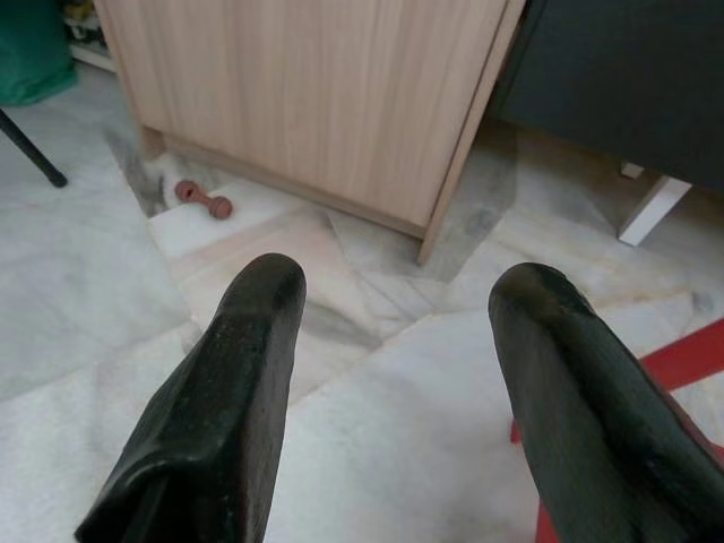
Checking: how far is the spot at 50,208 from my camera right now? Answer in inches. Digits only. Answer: 31.9
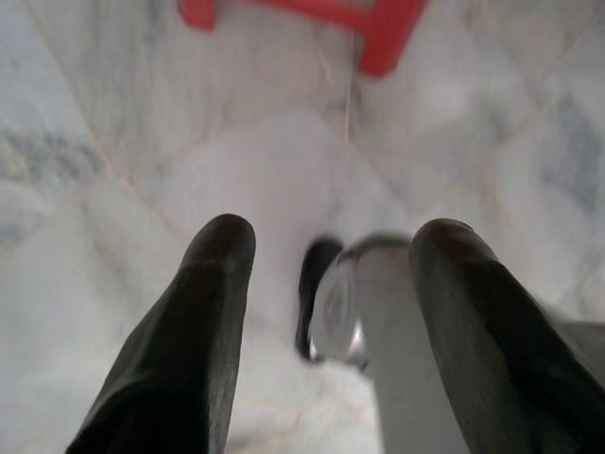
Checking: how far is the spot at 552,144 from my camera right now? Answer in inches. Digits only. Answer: 25.6
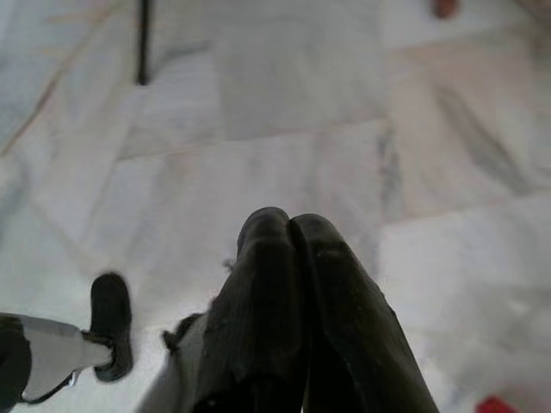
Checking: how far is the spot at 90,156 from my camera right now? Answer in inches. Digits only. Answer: 26.7
